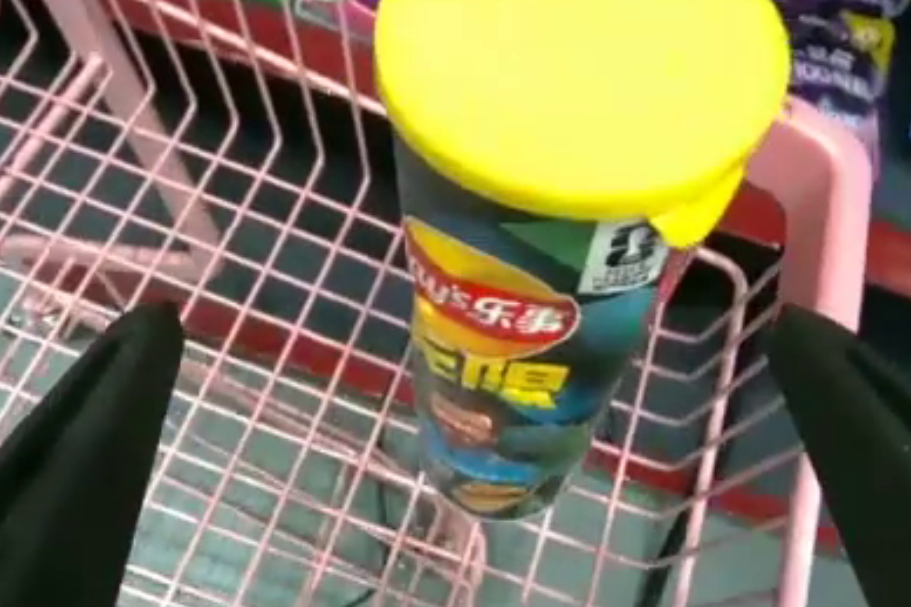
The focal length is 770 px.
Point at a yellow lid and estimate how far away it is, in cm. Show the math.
Position in the image: (581, 45)
Edge pixels: (379, 17), (778, 108)
Size in pixels = √((778 − 379)² + (108 − 17)²) = 409 px
Real size ≈ 7.1 cm
Distance = focal length × real size / size in pixels = 770 × 7.1 / 409 = 13.4 cm
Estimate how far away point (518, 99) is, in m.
0.131
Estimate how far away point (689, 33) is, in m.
0.134
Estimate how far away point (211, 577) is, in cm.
85.6
